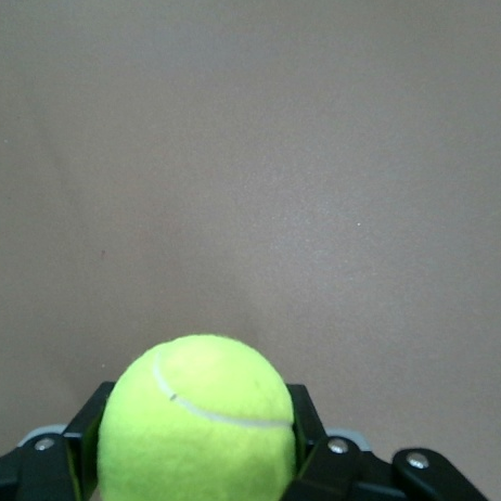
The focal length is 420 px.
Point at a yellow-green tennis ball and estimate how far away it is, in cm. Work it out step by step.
Position in the image: (195, 434)
Edge pixels: (102, 422), (292, 422)
Size in pixels = 292 - 102 = 190 px
Real size ≈ 5.8 cm
Distance = focal length × real size / size in pixels = 420 × 5.8 / 190 = 12.8 cm
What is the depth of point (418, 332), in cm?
18.4
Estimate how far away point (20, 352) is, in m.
0.177
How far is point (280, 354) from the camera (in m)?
0.180
